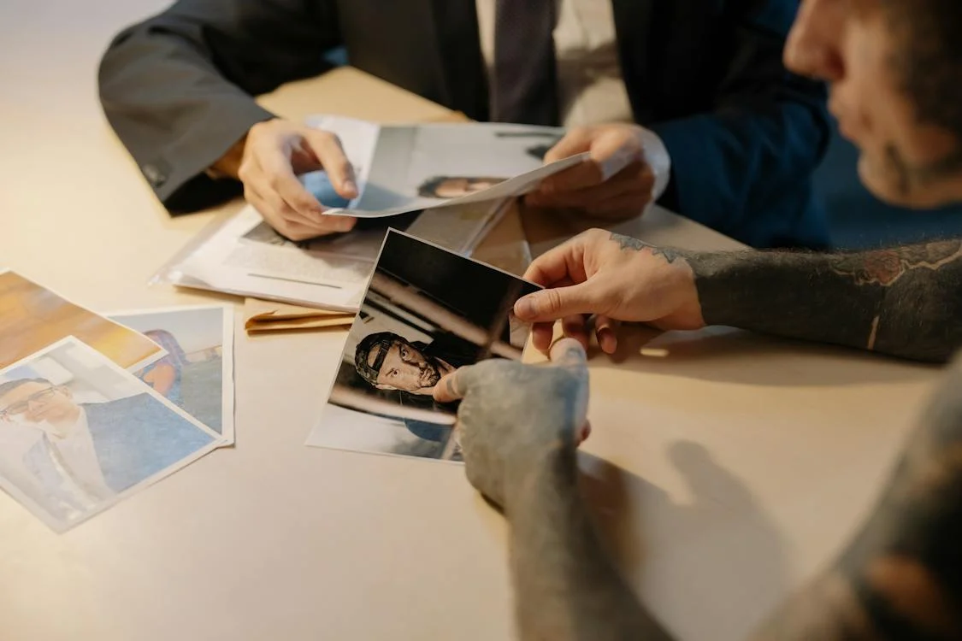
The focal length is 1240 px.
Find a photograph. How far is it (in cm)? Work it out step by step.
Location: (416, 349)
Edges: (353, 449), (475, 261)
Apparent span = √((475 - 353)² + (449 - 261)²) = 224 px
Real span ≈ 15.8 cm
Distance = focal length × real span / apparent span = 1240 × 15.8 / 224 = 87.5 cm
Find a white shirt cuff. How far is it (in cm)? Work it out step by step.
Location: (656, 161)
Edges: (651, 130), (661, 196)
Apparent span = √((661 - 651)² + (196 - 130)²) = 67 px
Real span ≈ 5.7 cm
Distance = focal length × real span / apparent span = 1240 × 5.7 / 67 = 105.5 cm
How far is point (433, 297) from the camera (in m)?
0.88
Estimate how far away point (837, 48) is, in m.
0.69
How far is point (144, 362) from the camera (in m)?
0.88
